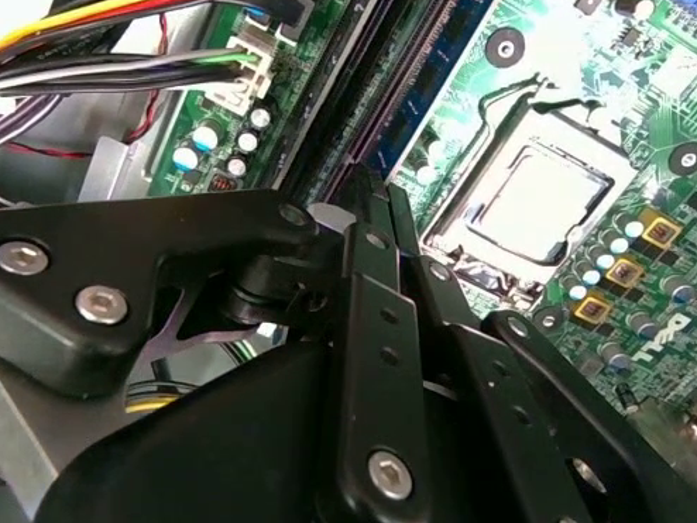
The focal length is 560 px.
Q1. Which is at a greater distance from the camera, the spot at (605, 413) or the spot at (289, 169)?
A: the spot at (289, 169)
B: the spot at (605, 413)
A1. A

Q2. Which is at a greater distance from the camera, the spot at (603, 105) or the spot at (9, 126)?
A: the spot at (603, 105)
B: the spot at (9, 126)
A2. A

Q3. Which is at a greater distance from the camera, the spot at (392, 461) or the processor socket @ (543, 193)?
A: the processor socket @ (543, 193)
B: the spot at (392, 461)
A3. A

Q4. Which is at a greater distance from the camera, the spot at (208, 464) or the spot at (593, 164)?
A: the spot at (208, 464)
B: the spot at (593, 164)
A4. B

